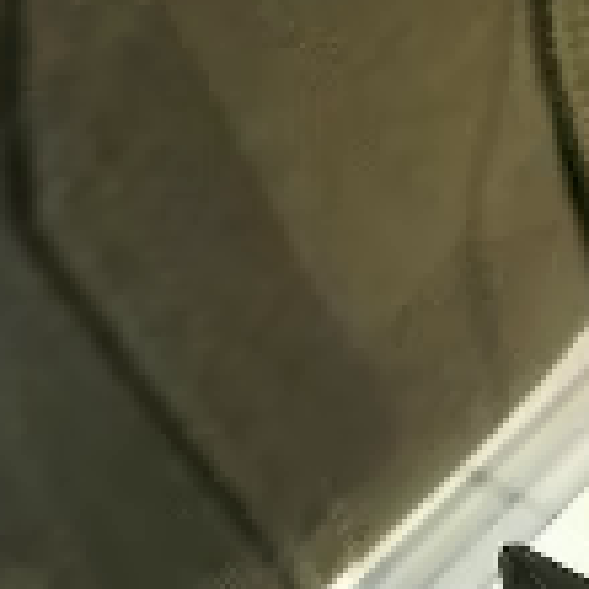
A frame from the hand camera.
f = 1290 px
Operator: Length of the straight line joining the spot at pixel (441, 554) and the spot at pixel (431, 532) (cm)?
Robot: 0.7 centimetres
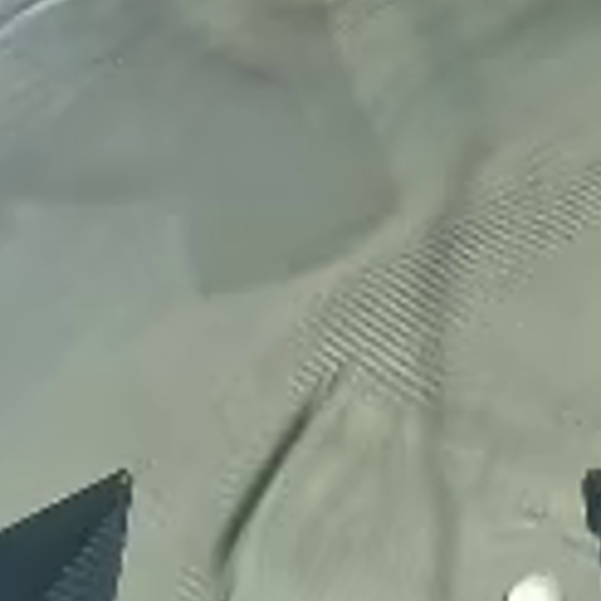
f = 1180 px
Operator: Length of the straight line joining the spot at pixel (324, 417) and the spot at pixel (188, 75) (cm)?
Robot: 8.4 centimetres
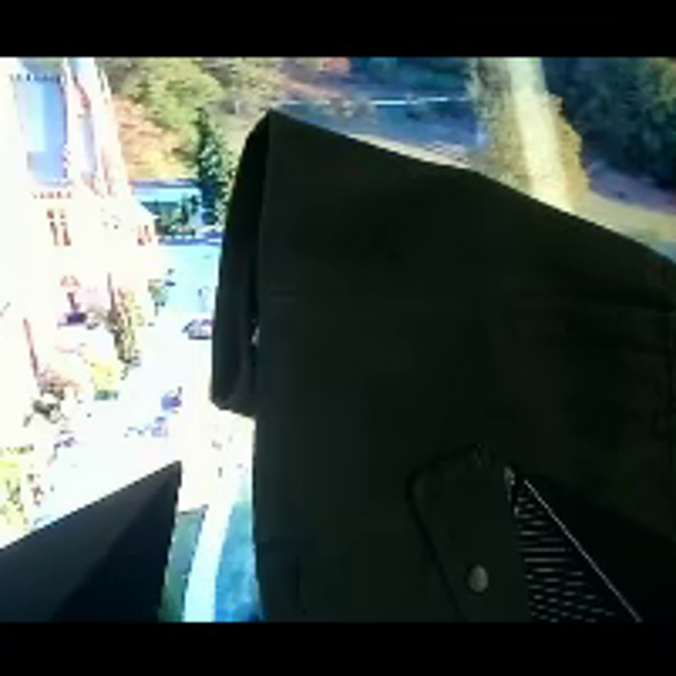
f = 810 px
Operator: Length of the straight line joining the spot at pixel (62, 472) and the spot at pixel (176, 183) (cm)?
Robot: 15.3 centimetres
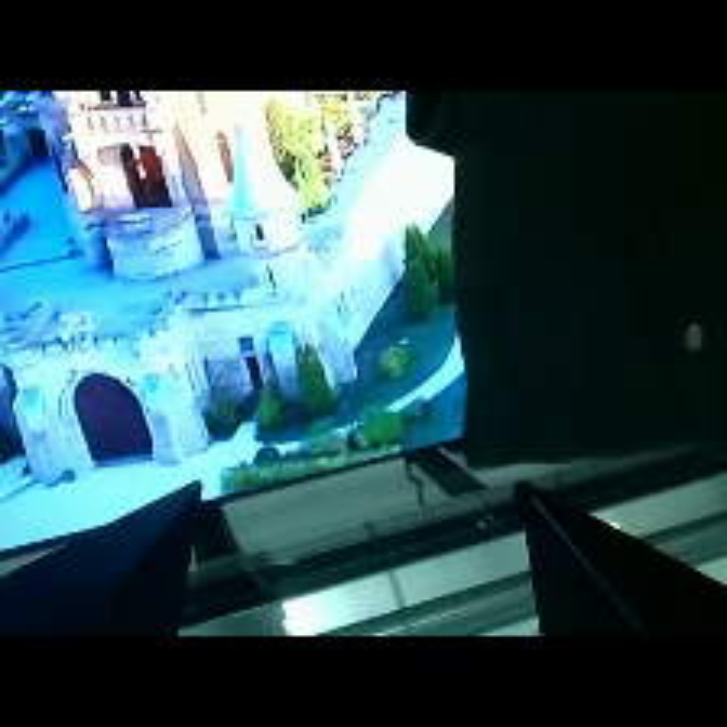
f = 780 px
Operator: Length of the straight line joining the spot at pixel (306, 417) and the spot at pixel (374, 309) (cm)?
Robot: 6.5 centimetres
